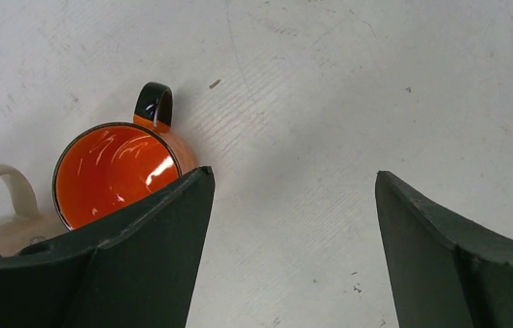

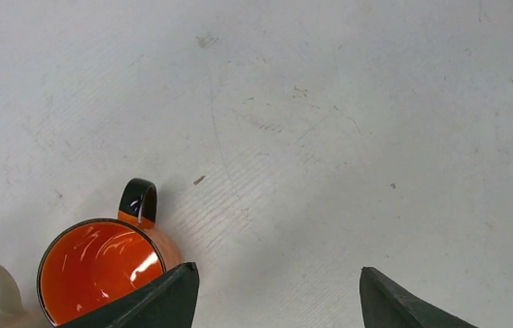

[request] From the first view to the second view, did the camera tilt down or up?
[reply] up
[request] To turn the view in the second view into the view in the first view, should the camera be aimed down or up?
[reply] down
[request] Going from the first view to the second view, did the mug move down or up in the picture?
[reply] down
